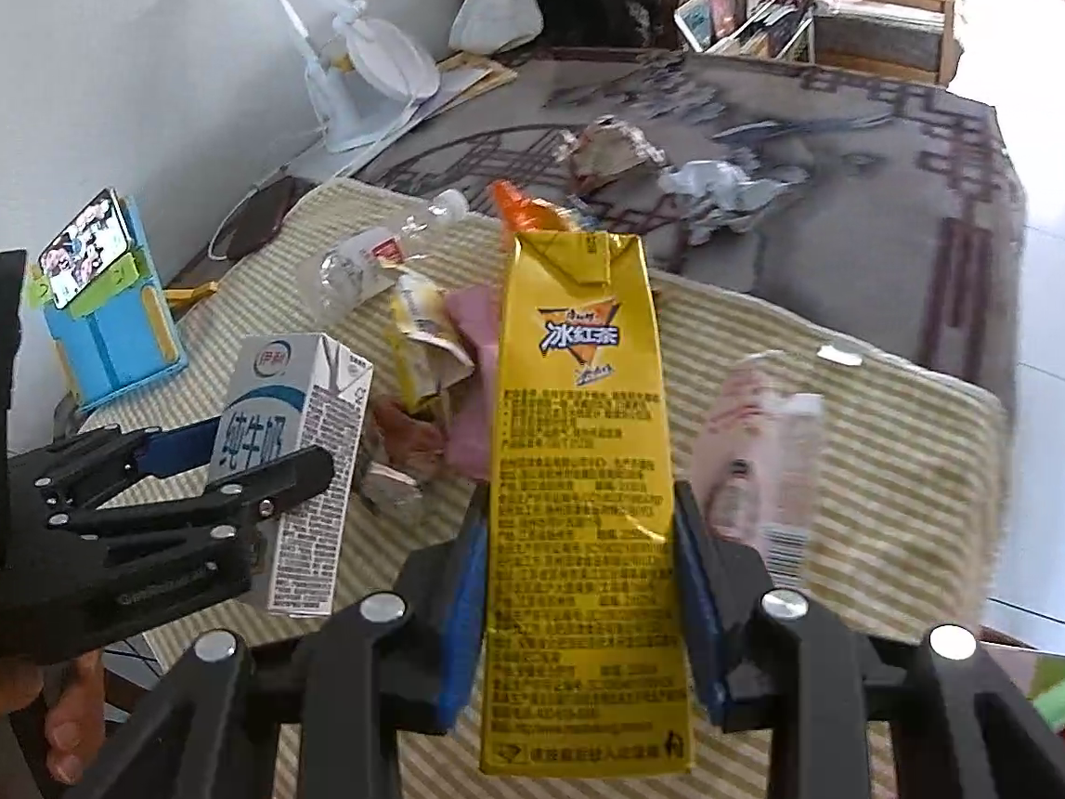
object width the yellow iced tea carton at [579, 497] = 0.037 m
depth of the yellow iced tea carton at [579, 497] = 0.112 m
range the yellow iced tea carton at [579, 497] to the milk carton at [320, 533] = 0.134 m
the milk carton at [320, 533] depth from viewpoint = 0.193 m
